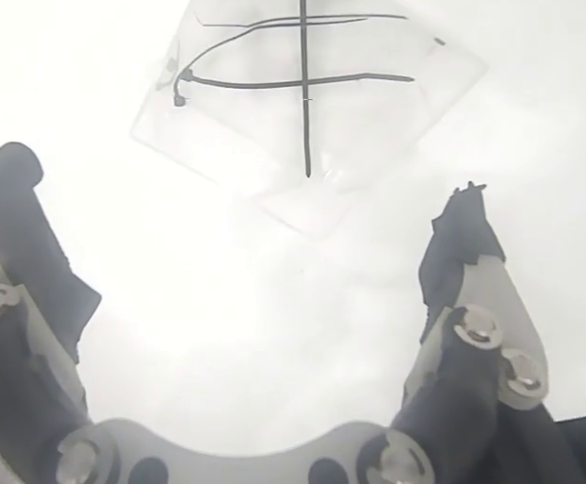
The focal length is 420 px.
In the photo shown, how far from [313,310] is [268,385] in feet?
0.304

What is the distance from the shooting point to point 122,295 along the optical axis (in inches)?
11.29

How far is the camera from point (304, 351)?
304 millimetres

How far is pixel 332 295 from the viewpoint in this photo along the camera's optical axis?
0.266 metres

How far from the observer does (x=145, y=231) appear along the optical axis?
24.7 cm

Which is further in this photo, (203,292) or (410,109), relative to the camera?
(203,292)

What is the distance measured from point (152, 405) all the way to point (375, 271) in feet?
0.800

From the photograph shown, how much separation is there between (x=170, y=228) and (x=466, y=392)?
0.195 metres

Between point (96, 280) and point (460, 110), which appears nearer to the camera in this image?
point (460, 110)

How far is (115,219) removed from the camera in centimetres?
24.2

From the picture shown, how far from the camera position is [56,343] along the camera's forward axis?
8.1cm

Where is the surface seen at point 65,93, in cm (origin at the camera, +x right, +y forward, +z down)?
(-11.6, 19.2, -7.5)

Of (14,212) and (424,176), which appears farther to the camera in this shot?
(424,176)

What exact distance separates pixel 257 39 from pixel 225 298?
167 millimetres

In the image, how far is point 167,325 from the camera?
0.303 meters

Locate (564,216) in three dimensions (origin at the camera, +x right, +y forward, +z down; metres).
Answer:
(0.126, 0.216, -0.015)

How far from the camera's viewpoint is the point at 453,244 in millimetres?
115

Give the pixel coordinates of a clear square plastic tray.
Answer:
(388, 132)
